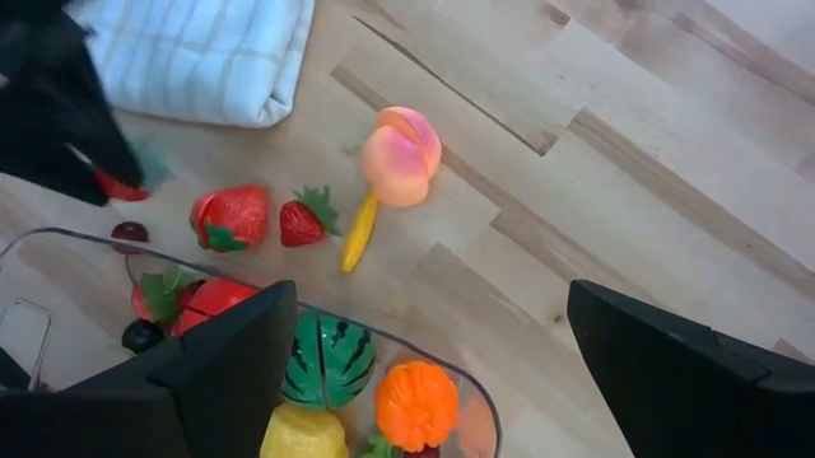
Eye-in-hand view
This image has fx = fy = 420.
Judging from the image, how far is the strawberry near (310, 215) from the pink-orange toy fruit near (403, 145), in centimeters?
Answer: My estimate is 7.7 cm.
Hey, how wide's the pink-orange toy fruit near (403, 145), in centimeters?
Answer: Close to 4.5 cm.
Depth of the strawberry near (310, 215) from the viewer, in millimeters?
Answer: Estimated at 272 mm.
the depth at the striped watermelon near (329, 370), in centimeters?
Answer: 22.6 cm or so.
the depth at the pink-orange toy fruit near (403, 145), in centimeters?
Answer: The pink-orange toy fruit near (403, 145) sits about 24.9 cm away.
